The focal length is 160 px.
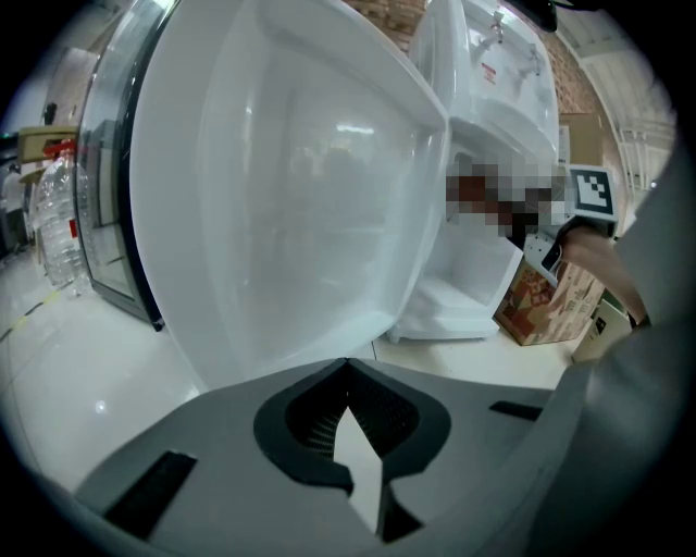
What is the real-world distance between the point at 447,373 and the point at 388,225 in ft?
0.99

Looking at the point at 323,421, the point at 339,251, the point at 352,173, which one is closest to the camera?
the point at 323,421

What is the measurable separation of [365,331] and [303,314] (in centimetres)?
11.5

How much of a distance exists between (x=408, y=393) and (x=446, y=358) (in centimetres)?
31.9

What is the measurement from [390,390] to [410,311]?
27.8 cm

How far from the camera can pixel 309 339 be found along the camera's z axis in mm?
194

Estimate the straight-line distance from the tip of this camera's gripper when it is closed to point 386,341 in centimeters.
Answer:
22.9

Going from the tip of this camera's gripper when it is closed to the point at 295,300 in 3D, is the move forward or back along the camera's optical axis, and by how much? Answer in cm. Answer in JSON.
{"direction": "forward", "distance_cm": 4.5}

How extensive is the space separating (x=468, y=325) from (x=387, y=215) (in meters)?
0.32

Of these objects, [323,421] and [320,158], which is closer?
[323,421]

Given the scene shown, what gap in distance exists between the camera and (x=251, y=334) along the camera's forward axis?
0.13 meters

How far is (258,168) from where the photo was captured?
0.08 meters

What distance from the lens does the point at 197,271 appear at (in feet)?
0.20

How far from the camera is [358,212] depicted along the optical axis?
0.549 feet

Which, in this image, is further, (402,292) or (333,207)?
(402,292)

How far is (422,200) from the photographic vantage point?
0.20 metres

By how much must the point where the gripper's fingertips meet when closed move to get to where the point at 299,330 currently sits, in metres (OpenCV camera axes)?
(-0.062, 0.006, 0.064)

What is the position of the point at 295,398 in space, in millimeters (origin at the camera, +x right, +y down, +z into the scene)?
(-23, 53, 60)

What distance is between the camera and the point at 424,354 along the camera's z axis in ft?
0.98

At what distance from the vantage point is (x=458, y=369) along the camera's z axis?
27.7 centimetres

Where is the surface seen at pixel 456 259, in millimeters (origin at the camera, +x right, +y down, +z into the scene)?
(333, -56, 453)

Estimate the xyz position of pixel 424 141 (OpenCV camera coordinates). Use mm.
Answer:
(102, -181, 170)

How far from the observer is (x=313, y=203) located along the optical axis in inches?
5.04

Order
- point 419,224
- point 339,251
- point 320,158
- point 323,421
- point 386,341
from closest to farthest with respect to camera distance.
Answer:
1. point 323,421
2. point 320,158
3. point 339,251
4. point 419,224
5. point 386,341

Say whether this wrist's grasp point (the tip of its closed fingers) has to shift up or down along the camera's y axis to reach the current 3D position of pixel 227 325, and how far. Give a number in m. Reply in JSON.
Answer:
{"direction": "up", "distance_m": 0.022}

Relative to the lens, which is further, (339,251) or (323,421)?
(339,251)

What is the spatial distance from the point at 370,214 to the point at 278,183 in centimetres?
11.0
